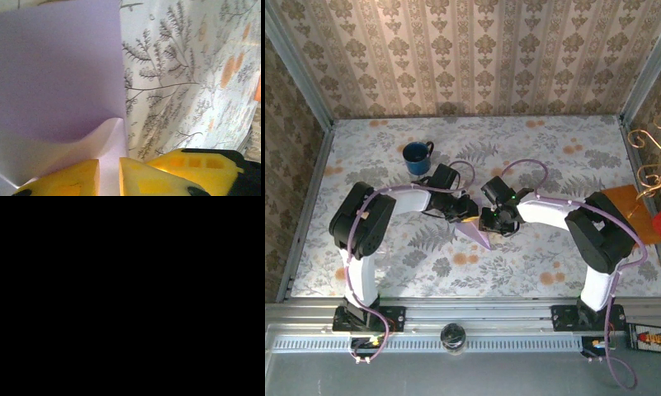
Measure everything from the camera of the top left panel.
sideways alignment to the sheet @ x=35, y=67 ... 2.5 centimeters left.
